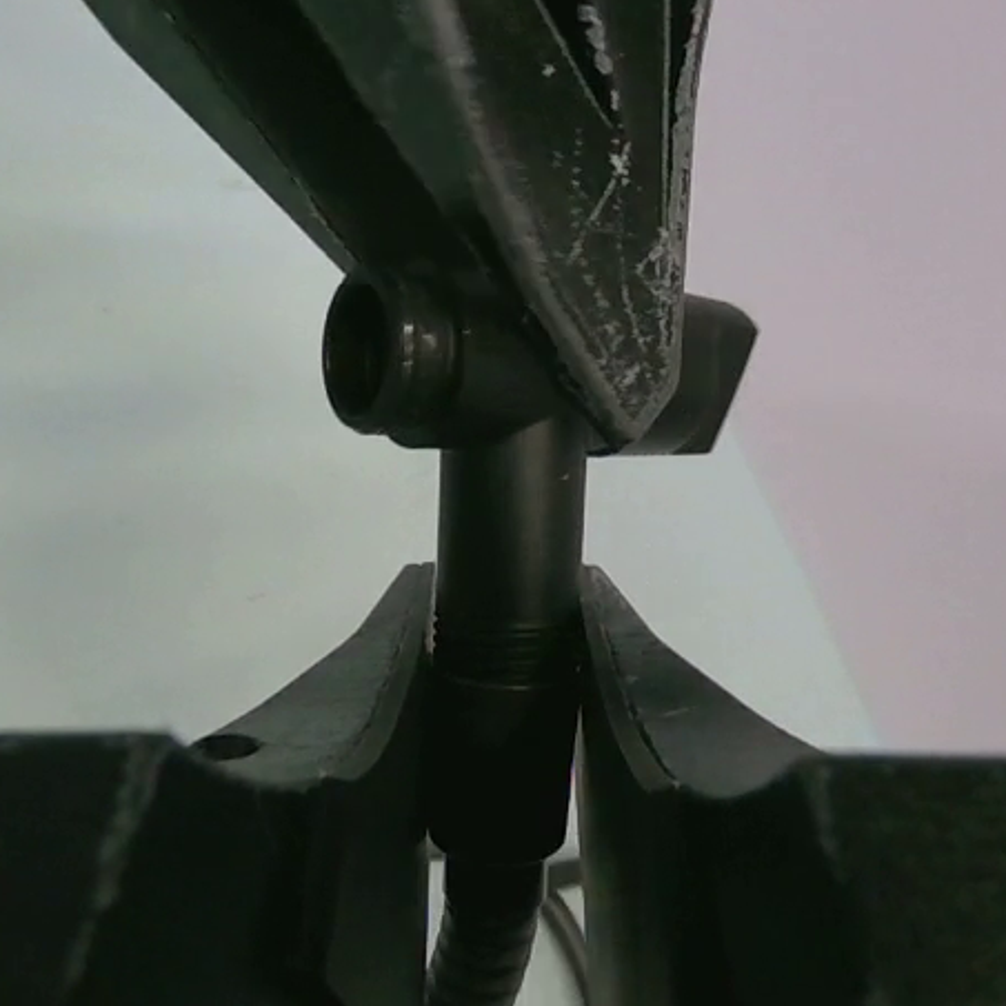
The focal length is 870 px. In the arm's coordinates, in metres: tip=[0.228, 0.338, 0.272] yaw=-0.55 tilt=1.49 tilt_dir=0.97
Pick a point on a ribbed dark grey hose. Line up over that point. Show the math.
Ribbed dark grey hose: pixel (491, 900)
Going straight down, the gripper lands at: (107, 835)
Offset right in the picture ≈ -0.004 m
Offset up in the picture ≈ -0.051 m
Picture right, in the arm's axes = (cos(yaw), sin(yaw)) = (cos(-0.55), sin(-0.55)) = (0.853, -0.523)
Picture up, in the arm's axes = (-sin(yaw), cos(yaw)) = (0.523, 0.853)
Move = offset right × picture right + offset up × picture up = -0.004 × (0.853, -0.523) + (-0.051) × (0.523, 0.853) = (-0.030, -0.041) m
Target = tip + move = (0.228, 0.338) + (-0.030, -0.041) = (0.198, 0.297) m
Distance to move = √((-0.030)² + (-0.041)²) = 0.051 m
Lined up before the move (within 0.02 m)? 0.051 ≥ 0.02, so no
